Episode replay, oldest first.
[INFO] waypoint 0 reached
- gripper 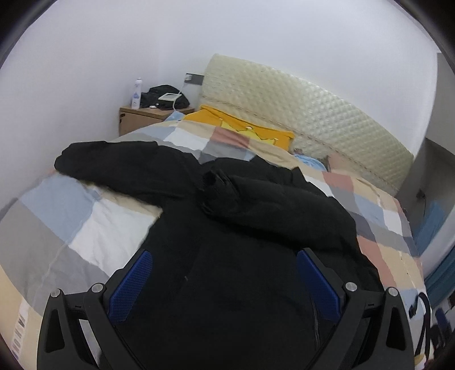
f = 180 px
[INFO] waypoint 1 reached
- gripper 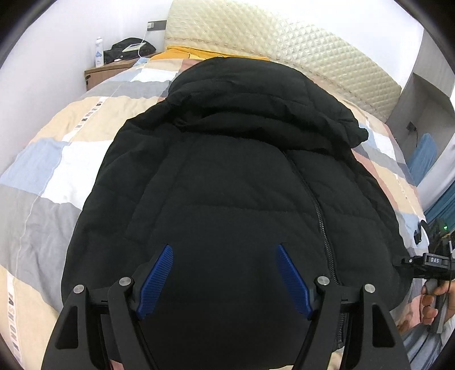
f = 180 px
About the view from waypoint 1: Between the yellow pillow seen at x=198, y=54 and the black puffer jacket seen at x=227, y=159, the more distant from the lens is the yellow pillow.
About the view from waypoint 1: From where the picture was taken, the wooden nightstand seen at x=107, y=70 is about 66.2 cm away.
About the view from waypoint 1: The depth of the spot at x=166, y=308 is 10.7 cm.
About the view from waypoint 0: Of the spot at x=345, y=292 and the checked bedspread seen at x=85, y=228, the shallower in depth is the spot at x=345, y=292.
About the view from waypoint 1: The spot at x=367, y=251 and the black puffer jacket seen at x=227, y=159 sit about 24.0 cm from each other.
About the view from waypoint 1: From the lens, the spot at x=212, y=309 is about 11.4 cm away.
